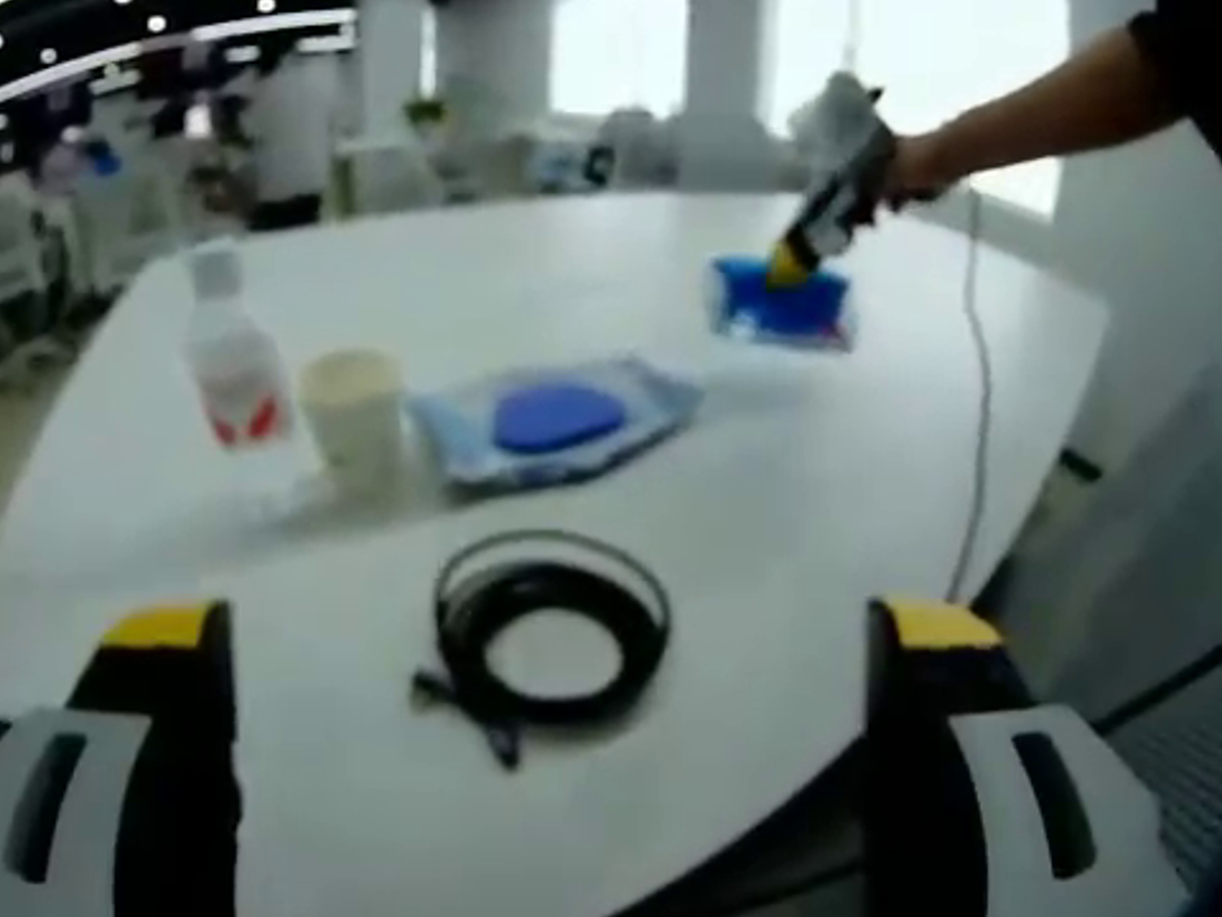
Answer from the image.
If this image were displayed mirrored, would the white paper cup show up on the right or left half? Right
If the white paper cup is tapped gently on its right side as the camera sees it, so it shifts a bit, are the pale blue tissue pack and the white paper cup further apart or closer together afterwards? Further apart
